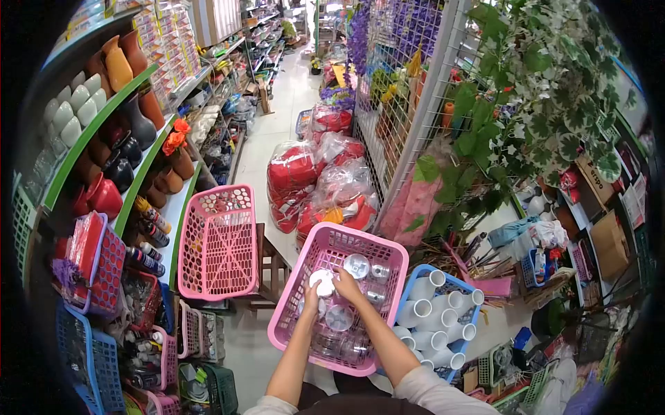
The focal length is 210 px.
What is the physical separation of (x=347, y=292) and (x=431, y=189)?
1.287ft

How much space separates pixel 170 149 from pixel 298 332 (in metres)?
1.057

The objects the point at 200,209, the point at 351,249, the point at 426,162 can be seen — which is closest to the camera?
the point at 426,162

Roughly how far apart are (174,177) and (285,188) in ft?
2.386

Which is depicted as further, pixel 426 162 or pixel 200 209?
pixel 200 209

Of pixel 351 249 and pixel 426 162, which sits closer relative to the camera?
pixel 426 162

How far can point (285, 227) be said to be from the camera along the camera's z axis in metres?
1.548

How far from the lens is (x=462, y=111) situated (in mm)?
513

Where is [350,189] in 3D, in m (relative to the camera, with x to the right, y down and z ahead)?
(0.068, -0.080, 1.069)

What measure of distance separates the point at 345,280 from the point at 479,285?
2.784 ft

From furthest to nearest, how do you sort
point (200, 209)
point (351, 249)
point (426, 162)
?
point (200, 209)
point (351, 249)
point (426, 162)

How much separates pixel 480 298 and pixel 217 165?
195.4 cm

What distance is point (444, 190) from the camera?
1.988 feet

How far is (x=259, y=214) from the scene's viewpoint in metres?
1.804

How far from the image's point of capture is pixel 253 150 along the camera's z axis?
2099 mm

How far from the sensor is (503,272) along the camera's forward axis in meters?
0.820

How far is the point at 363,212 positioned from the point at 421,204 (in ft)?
1.301

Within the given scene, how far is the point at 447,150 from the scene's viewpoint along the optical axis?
0.518 metres

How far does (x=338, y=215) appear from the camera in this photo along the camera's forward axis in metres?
0.967

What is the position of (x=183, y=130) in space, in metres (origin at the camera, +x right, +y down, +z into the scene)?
(-0.797, -0.390, 0.836)

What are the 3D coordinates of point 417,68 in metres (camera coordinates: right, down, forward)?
(0.239, -0.411, 0.506)

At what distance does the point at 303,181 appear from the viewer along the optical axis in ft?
4.517
